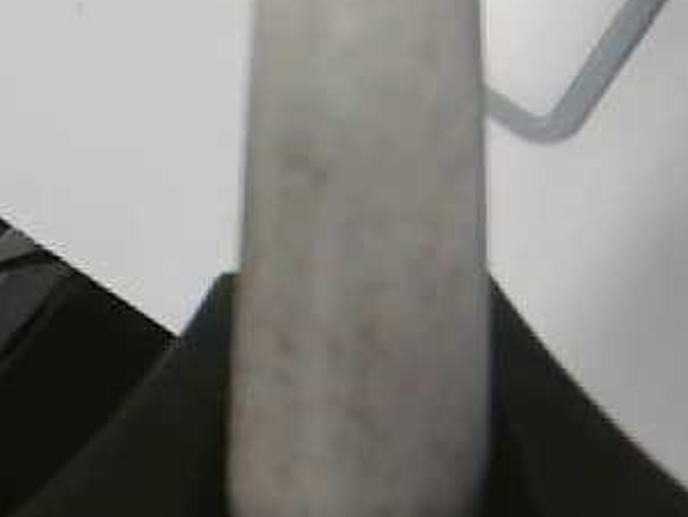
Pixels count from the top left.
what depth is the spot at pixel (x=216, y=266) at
~0.384 m
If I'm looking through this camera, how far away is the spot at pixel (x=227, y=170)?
~0.373 m
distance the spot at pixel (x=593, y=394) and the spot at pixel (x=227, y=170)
~0.138 m
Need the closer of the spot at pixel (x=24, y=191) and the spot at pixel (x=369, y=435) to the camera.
the spot at pixel (x=369, y=435)
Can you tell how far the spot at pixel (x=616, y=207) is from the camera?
~0.342 m
